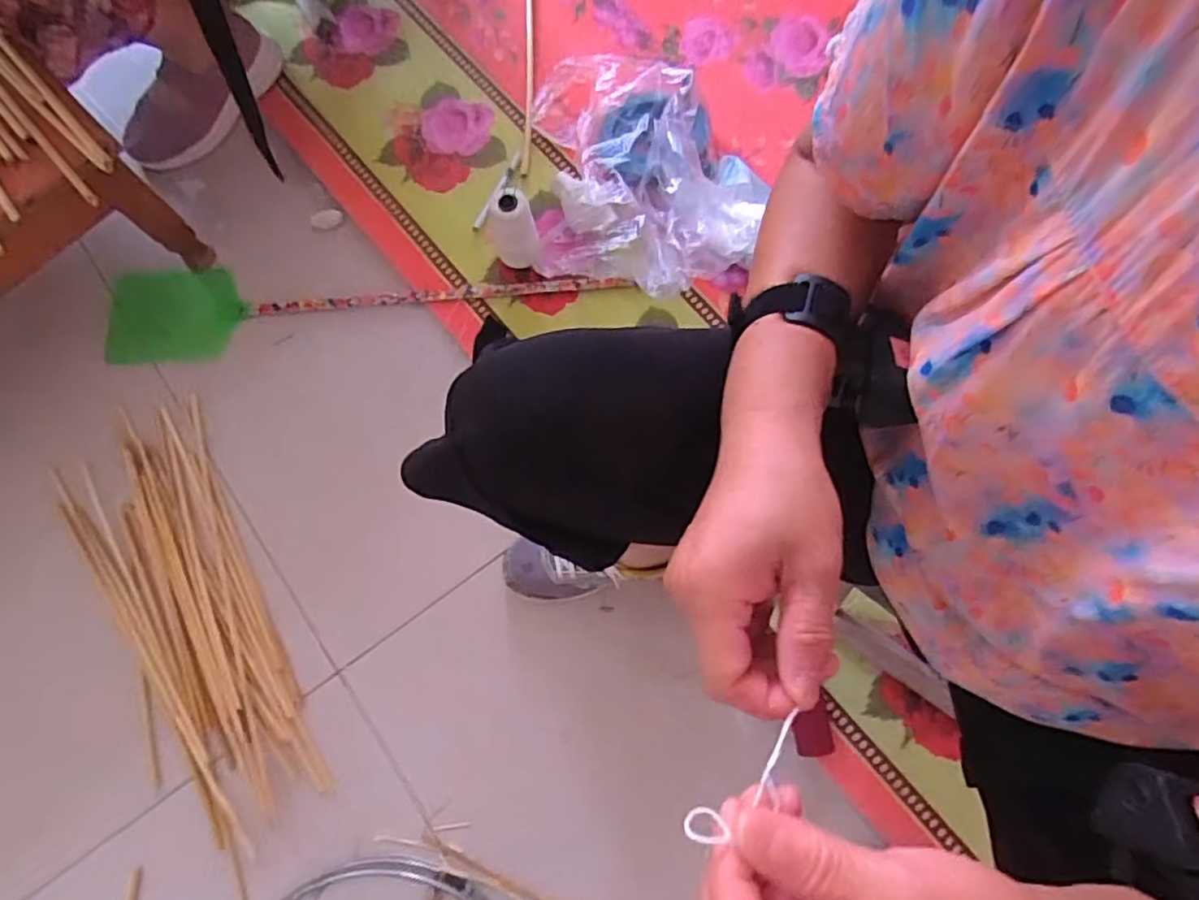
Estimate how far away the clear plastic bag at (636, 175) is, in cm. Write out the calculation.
Opposite edges: (654, 60), (654, 298)
True span: about 30.6 cm
Span in the image = 298 - 60 = 238 px
Focal length: about 640 px
Distance from the camera = focal length * true span / span in the image = 640 * 30.6 / 238 = 82.3 cm
